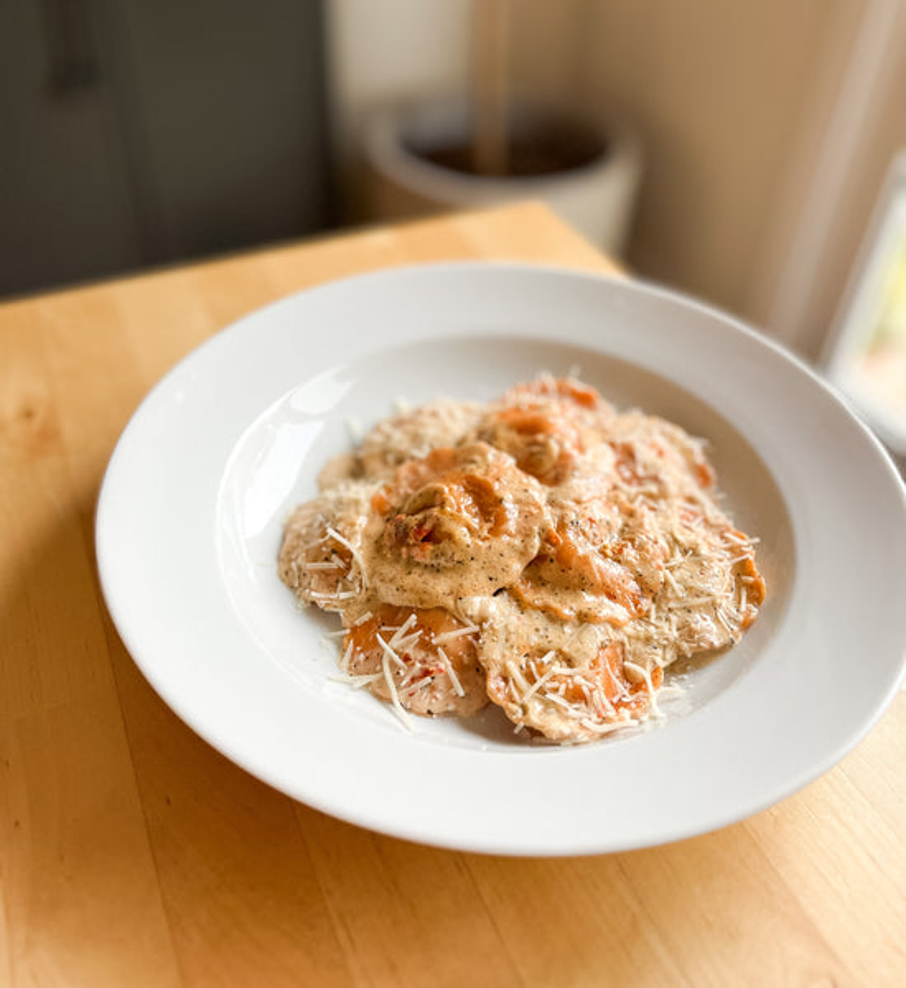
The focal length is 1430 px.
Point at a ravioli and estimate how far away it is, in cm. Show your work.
Position in the image: (523, 560)
Opposite edges: (282, 550), (756, 567)
Size in the image = √((756 - 282)² + (567 - 550)²) = 474 px
Real size ≈ 16.5 cm
Distance from the camera = focal length × real size / size in the image = 1430 × 16.5 / 474 = 49.8 cm
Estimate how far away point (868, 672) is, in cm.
46.8
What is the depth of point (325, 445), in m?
0.54
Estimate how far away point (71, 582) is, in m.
0.52
